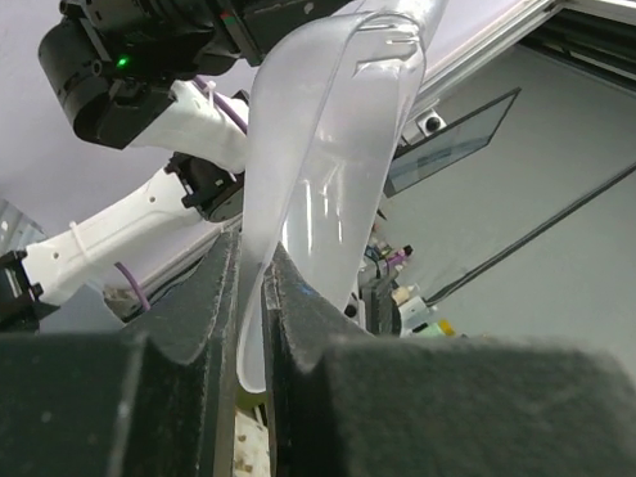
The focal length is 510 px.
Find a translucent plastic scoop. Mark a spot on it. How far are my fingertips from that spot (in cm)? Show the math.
Where the fingertips would meet: at (251, 244), depth ≈ 14.9 cm
Translucent plastic scoop: at (335, 89), depth ≈ 15.1 cm
Ahead = object depth - fingertip depth = 15.1 - 14.9 = 0.2 cm
Right of the fingertips ≈ 2.5 cm
Down from the fingertips ≈ -4.6 cm
Straight-line distance = sqrt(ahead^2 + right^2 + down^2) = sqrt(0.2^2 + 2.5^2 + (-4.6)^2) = 5.2 cm
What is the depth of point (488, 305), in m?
2.85
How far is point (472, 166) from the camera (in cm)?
345.9
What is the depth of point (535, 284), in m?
2.82
